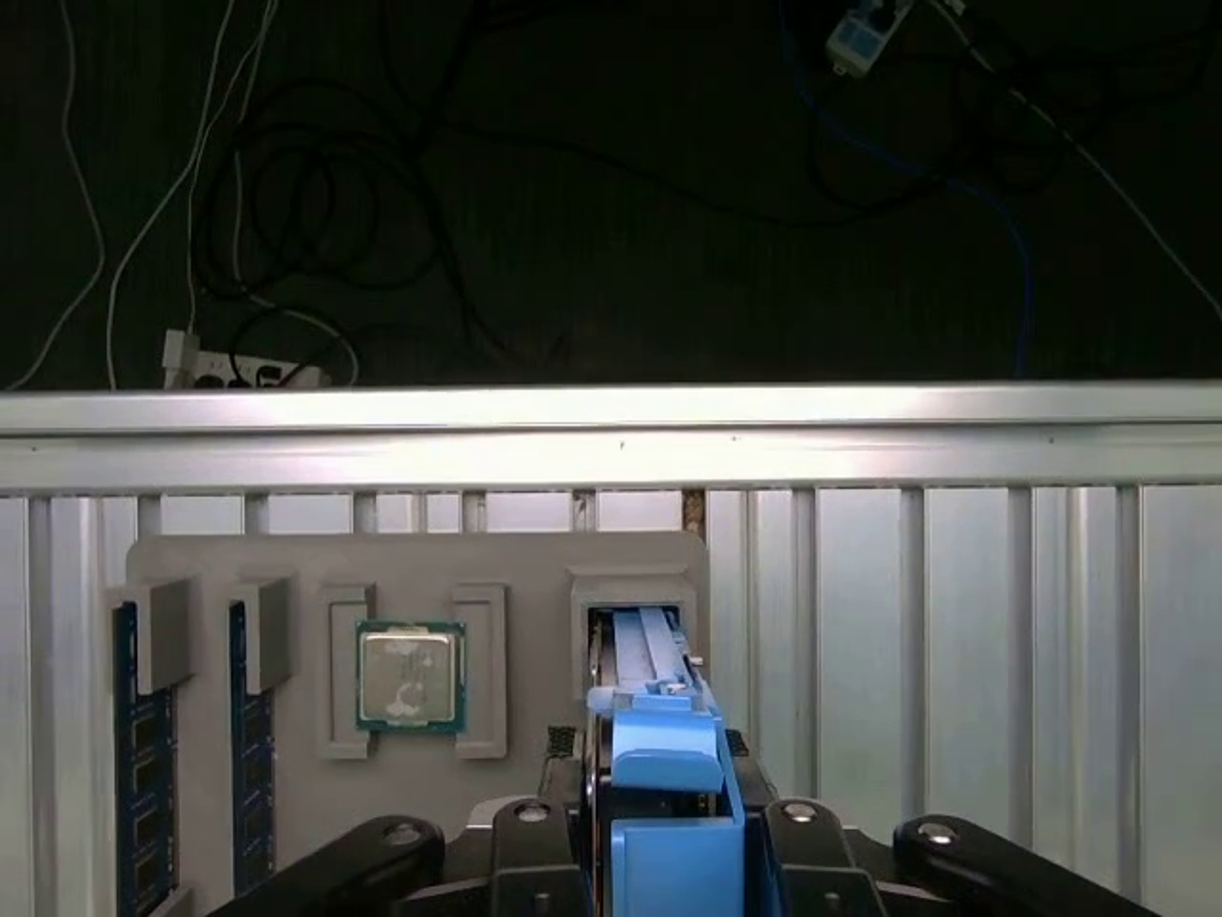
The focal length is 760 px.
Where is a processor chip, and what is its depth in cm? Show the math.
Position in the image: (411, 673)
Endpoints: (356, 676), (464, 676)
Apparent size = 464 - 356 = 108 px
Real size: about 3.7 cm
Distance from the camera = focal length * real size / apparent size = 760 * 3.7 / 108 = 26.0 cm
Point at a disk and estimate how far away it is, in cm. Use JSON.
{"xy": [640, 652], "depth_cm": 18.5}
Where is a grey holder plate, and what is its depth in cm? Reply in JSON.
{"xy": [212, 562], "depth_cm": 26.7}
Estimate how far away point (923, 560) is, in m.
0.276
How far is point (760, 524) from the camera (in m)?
0.276
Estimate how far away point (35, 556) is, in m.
0.274
